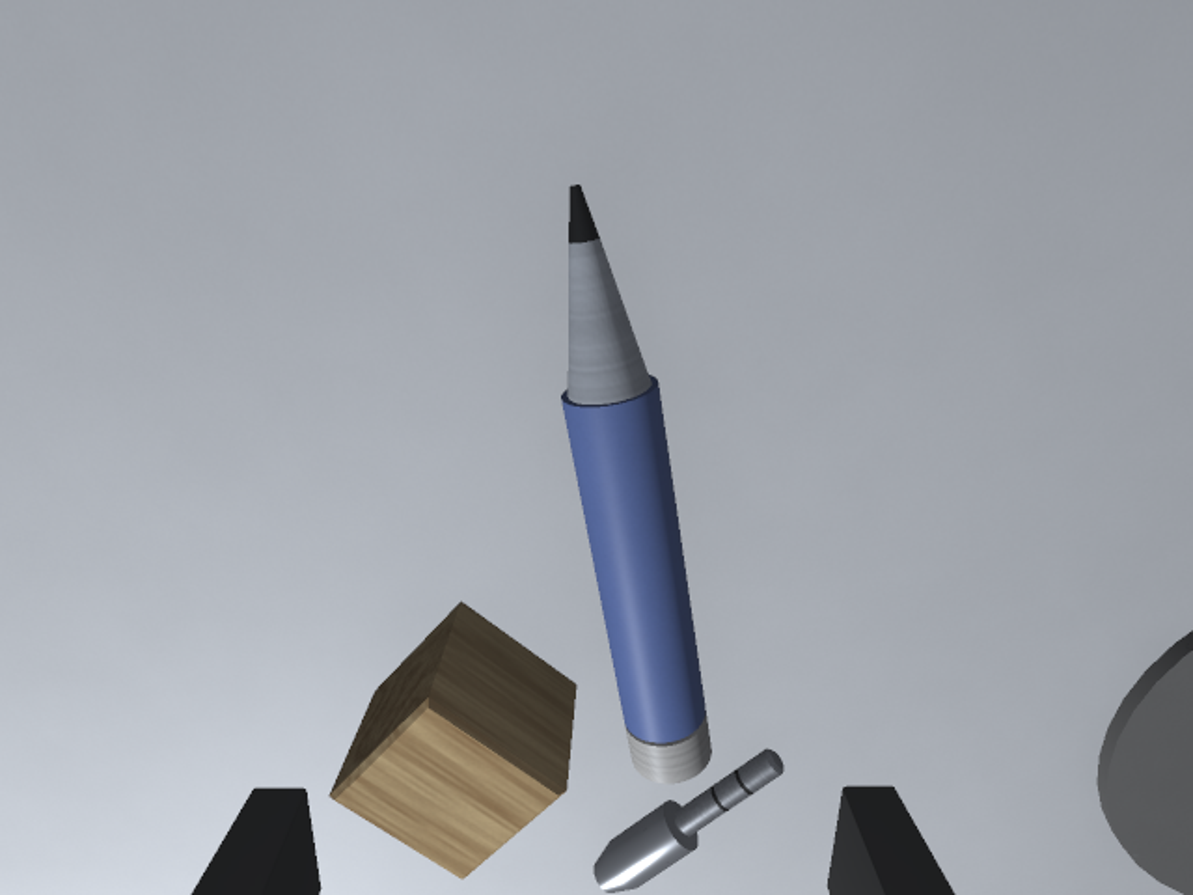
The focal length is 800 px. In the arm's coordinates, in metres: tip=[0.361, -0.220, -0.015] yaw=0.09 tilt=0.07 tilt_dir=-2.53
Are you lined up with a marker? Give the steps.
Marker: at (630, 517)
Where the gripper would land: (596, 568)
Error right in the picture ≈ 0.007 m
Error up in the picture ≈ 0.014 m
Picture right, in the arm's axes = (cos(yaw), sin(yaw)) = (cos(0.09), sin(0.09)) = (0.996, 0.090)
Picture up, in the arm's axes = (-sin(yaw), cos(yaw)) = (-0.090, 0.996)
Move = error right × picture right + error up × picture up = 0.007 × (0.996, 0.090) + 0.014 × (-0.090, 0.996) = (0.006, 0.015) m
Goal = tip + move = (0.361, -0.220) + (0.006, 0.015) = (0.367, -0.205) m
Distance to move = √(0.006² + 0.015²) = 0.016 m
Lined up (within 0.02 m)? 0.016 < 0.02, so yes
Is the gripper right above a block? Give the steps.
Block: at (461, 744)
Where the gripper would land: (596, 568)
Error right in the picture ≈ -0.024 m
Error up in the picture ≈ -0.027 m
Picture right, in the arm's axes = (cos(yaw), sin(yaw)) = (cos(0.09), sin(0.09)) = (0.996, 0.090)
Picture up, in the arm's axes = (-sin(yaw), cos(yaw)) = (-0.090, 0.996)
Move = error right × picture right + error up × picture up = -0.024 × (0.996, 0.090) + (-0.027) × (-0.090, 0.996) = (-0.021, -0.029) m
Goal = tip + move = (0.361, -0.220) + (-0.021, -0.029) = (0.340, -0.249) m
Distance to move = √((-0.021)² + (-0.029)²) = 0.036 m
Lined up (within 0.02 m)? 0.036 ≥ 0.02, so no
